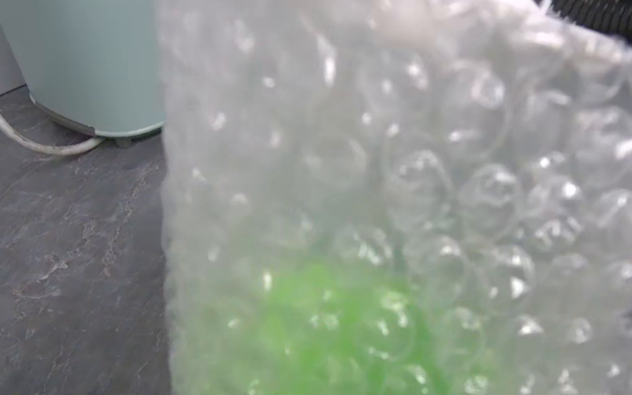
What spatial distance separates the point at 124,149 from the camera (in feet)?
1.574

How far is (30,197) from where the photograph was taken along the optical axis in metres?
0.428

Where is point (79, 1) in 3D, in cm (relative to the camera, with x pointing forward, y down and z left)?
(40.2, -13.2, 17.0)

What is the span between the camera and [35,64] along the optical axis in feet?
1.465

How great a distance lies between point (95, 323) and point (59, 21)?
22.5 centimetres

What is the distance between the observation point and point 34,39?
0.429 m

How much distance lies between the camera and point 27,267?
0.367 metres

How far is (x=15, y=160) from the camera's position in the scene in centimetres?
46.5

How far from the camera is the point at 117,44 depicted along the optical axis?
1.399 feet

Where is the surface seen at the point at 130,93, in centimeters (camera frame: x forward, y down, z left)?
(45.1, -8.1, 15.7)

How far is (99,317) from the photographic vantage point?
33.0 cm

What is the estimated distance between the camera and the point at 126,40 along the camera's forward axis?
0.429 m

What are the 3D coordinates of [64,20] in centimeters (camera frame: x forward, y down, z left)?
(41.0, -12.1, 18.4)

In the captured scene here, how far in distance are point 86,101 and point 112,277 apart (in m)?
0.166
